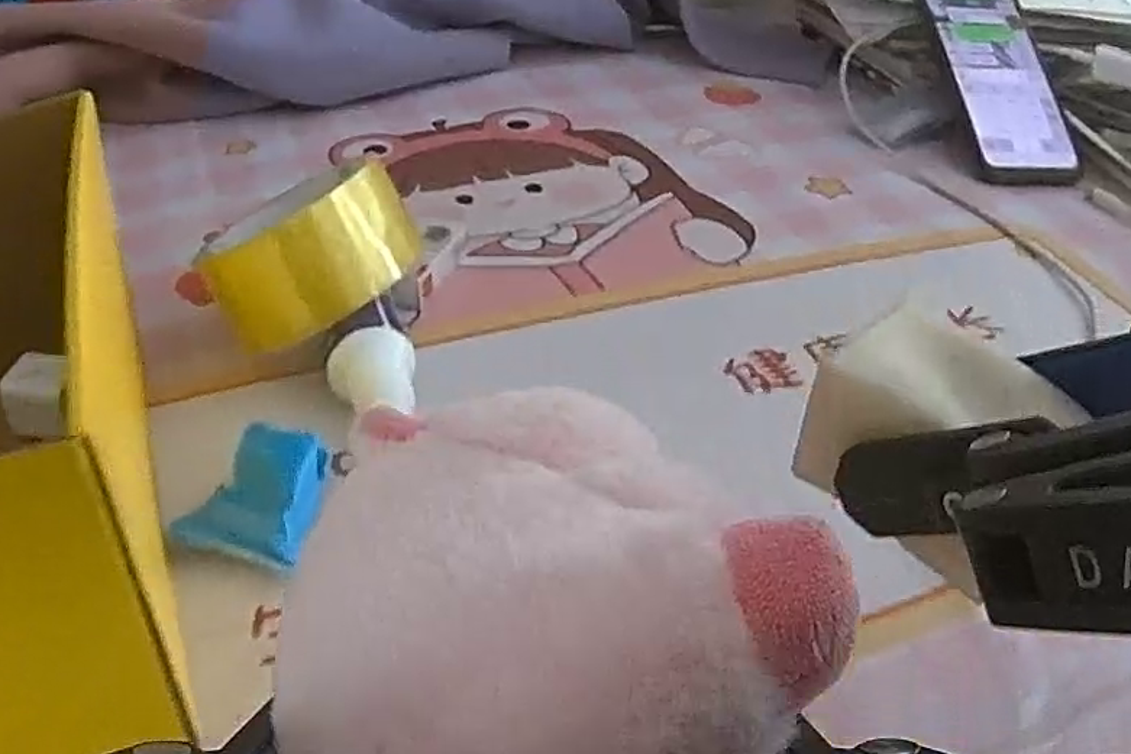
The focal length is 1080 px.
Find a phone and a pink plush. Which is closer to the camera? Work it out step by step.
Phone: at (1017, 122), depth ≈ 57.3 cm
Pink plush: at (542, 683), depth ≈ 10.4 cm
Depths: 10.4 < 57.3
Closer to the camera: pink plush
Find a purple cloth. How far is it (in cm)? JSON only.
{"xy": [341, 31], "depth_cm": 60.9}
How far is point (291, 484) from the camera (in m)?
0.335
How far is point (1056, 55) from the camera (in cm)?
59.6
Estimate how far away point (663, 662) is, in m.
0.103
